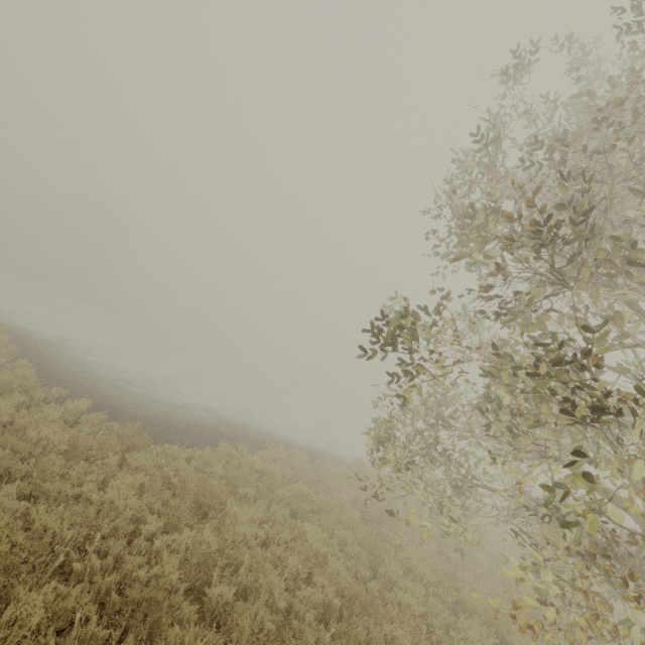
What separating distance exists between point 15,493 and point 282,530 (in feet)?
15.7

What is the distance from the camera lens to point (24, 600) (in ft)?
10.8

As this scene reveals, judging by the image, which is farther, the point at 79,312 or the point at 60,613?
the point at 79,312

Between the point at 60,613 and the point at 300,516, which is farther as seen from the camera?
the point at 300,516

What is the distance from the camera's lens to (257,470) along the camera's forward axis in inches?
420

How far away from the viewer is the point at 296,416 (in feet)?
85.1

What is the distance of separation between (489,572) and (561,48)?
1408 centimetres

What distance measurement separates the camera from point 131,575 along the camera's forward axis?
4.34 metres

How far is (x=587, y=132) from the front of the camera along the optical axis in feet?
20.1

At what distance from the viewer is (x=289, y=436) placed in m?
17.2

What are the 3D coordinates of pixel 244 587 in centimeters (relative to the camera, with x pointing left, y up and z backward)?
(123, -417, -509)

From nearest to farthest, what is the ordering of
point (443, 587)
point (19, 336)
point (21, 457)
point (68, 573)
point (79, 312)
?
point (68, 573) < point (21, 457) < point (443, 587) < point (19, 336) < point (79, 312)

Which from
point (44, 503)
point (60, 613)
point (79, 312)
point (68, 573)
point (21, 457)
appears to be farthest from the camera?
point (79, 312)

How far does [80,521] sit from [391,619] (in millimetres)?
5248

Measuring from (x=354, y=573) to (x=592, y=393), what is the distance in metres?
6.60

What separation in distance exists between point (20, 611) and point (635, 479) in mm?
5475

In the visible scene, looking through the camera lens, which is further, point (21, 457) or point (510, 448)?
point (21, 457)

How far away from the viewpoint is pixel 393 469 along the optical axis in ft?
24.3

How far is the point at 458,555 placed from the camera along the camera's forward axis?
30.3 ft

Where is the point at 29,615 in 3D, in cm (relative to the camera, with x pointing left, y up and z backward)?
(310, -310, -341)
